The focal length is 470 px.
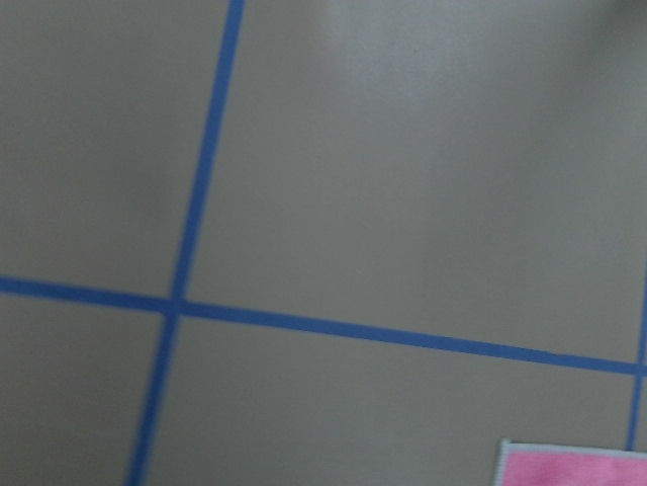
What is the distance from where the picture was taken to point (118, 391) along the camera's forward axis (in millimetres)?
284

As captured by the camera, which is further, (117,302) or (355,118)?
(355,118)

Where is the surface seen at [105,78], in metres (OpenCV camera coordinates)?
(-0.131, -0.100, 0.282)

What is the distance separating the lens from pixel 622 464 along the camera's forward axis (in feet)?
1.332

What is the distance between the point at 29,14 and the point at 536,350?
422 millimetres

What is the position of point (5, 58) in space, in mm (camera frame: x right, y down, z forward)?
(-181, -107, 266)

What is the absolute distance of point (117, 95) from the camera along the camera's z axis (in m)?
0.284

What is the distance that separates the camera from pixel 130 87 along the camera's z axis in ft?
0.940

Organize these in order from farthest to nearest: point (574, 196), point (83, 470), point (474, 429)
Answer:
point (574, 196), point (474, 429), point (83, 470)

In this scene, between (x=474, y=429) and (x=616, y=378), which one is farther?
(x=616, y=378)

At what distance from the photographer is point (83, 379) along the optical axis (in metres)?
0.278

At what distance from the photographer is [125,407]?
285 millimetres

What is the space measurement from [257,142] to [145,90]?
75mm

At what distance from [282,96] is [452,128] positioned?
0.133 m

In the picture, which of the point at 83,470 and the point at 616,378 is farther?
the point at 616,378

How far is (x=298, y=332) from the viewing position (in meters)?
0.319

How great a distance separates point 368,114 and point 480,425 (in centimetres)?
25.1

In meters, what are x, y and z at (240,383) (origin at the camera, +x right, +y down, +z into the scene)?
(-0.054, 0.090, 0.306)

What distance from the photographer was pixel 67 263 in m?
0.276

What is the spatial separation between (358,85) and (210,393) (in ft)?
0.762

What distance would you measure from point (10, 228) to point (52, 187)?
0.032 meters

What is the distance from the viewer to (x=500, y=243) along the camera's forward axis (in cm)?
37.2

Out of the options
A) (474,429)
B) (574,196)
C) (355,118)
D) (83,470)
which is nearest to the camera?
(83,470)
